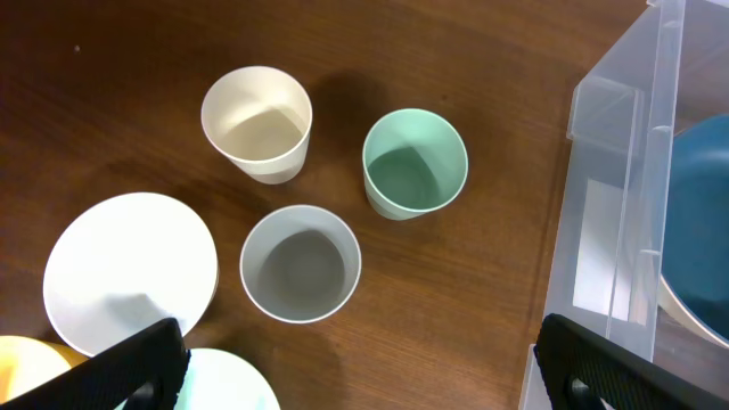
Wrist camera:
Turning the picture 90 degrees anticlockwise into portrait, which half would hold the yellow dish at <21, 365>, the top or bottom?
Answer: Bottom.
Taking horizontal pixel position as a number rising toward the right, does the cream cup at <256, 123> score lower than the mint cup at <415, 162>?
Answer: Yes.
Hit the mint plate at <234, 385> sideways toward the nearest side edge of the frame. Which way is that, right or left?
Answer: Left.
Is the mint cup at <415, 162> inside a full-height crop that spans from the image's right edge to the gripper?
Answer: Yes.
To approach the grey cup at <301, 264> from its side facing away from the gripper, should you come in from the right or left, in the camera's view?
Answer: Left.
